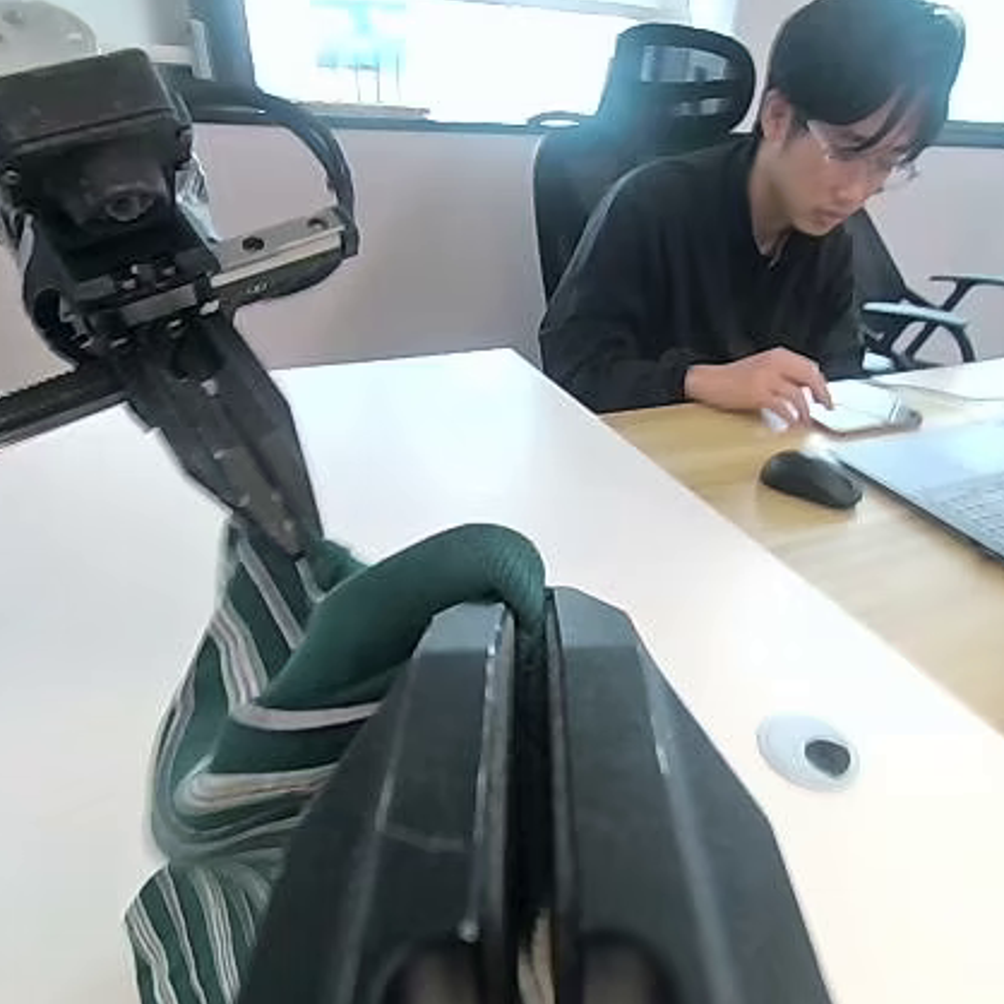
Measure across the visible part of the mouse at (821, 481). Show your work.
Real span ~ 9.8 cm
Edges: (766, 463), (862, 495)
Span in the image = sqrt((862 - 766)**2 + (495 - 463)**2) = 101 px
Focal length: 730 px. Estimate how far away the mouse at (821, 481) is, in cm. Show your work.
Depth = focal length * real span / span in the image = 730 * 9.8 / 101 = 70.8 cm
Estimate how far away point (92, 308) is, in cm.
19.6
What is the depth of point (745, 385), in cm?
91.3
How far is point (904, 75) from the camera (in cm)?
82.0
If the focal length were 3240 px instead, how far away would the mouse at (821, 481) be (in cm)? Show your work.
Depth = focal length * real span / span in the image = 3240 * 9.8 / 101 = 314.4 cm
